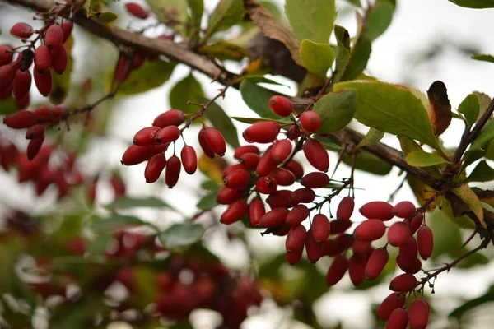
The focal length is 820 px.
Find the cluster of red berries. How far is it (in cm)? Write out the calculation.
Location: (160, 143)
Edges: (122, 156), (224, 138)
Apparent size = √((224 − 122)² + (156 − 138)²) = 104 px
Real size ≈ 3.0 cm
Depth = focal length × real size ÷ apparent size = 820 × 3.0 ÷ 104 = 23.7 cm
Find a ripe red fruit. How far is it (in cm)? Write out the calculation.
Location: (262, 132)
Edges: (243, 136), (280, 127)
Apparent size = √((280 − 243)² + (136 − 127)²) = 38 px
Real size ≈ 1.0 cm
Depth = focal length × real size ÷ apparent size = 820 × 1.0 ÷ 38 = 21.6 cm
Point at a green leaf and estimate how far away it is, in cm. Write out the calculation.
Location: (391, 110)
Edges: (340, 82), (440, 146)
Apparent size = √((440 − 340)² + (146 − 82)²) = 119 px
Real size ≈ 3.2 cm
Depth = focal length × real size ÷ apparent size = 820 × 3.2 ÷ 119 = 22.1 cm
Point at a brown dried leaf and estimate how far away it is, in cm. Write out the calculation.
Location: (439, 108)
Edges: (437, 81), (440, 133)
Apparent size = √((440 − 437)² + (133 − 81)²) = 52 px
Real size ≈ 1.5 cm
Depth = focal length × real size ÷ apparent size = 820 × 1.5 ÷ 52 = 23.7 cm
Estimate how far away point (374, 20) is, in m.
0.302
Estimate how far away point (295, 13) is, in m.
0.265
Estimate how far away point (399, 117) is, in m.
0.221
